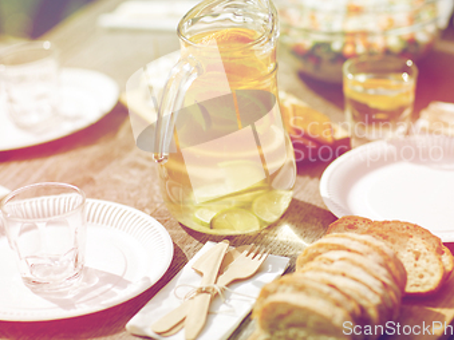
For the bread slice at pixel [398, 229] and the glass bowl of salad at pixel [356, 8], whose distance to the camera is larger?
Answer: glass bowl of salad
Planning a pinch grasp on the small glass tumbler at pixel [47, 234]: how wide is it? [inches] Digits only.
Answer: 2.8
